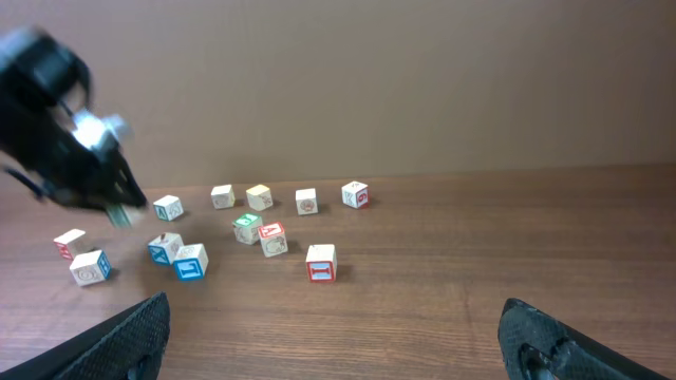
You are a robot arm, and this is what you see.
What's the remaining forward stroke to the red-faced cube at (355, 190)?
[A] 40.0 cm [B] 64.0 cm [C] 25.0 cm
A
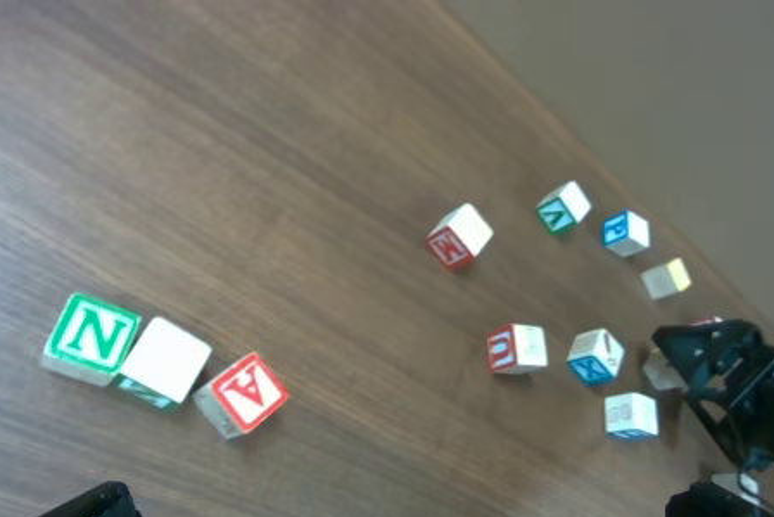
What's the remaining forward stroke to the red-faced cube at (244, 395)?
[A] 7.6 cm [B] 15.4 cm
B
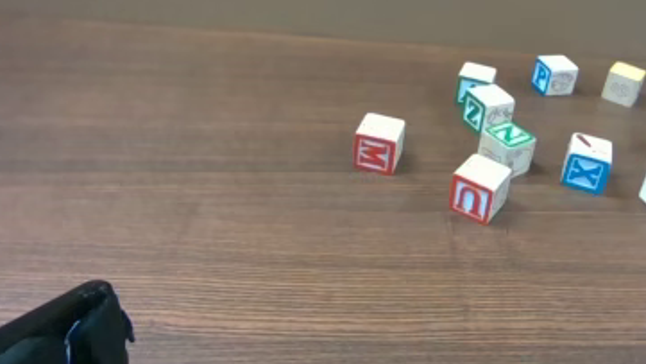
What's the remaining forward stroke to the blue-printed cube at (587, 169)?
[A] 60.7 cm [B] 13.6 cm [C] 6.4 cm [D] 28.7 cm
D
